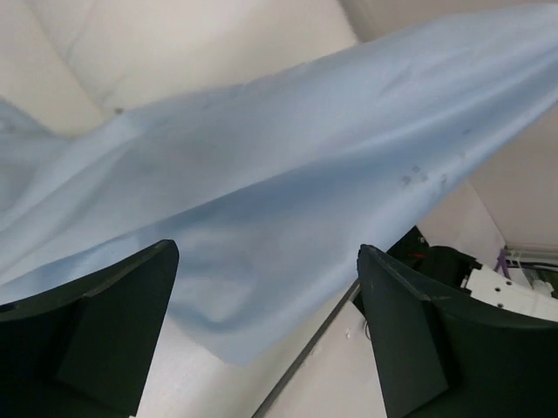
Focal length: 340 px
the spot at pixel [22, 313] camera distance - 7.1 centimetres.
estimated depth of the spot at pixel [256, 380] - 49.1 centimetres.
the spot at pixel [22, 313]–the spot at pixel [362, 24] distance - 69.4 centimetres.
